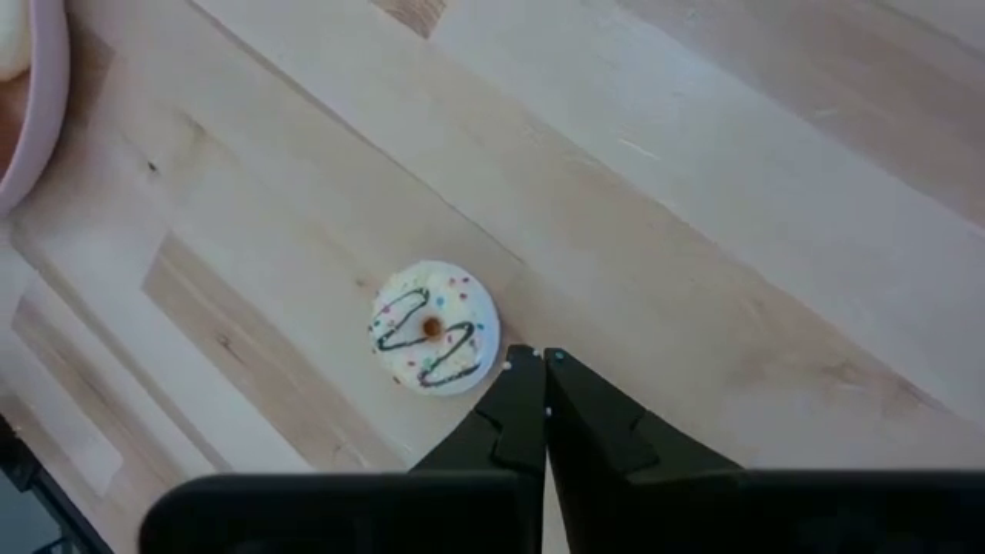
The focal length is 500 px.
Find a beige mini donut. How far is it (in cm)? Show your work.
Location: (436, 322)
Edges: (388, 281), (483, 376)
Size in pixels = √((483 - 388)² + (376 - 281)²) = 134 px
Real size ≈ 4.9 cm
Depth = focal length × real size / size in pixels = 500 × 4.9 / 134 = 18.3 cm
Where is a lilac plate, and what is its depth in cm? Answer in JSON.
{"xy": [50, 28], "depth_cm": 23.1}
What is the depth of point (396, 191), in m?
0.196
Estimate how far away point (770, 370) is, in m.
0.156
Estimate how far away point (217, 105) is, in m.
0.223
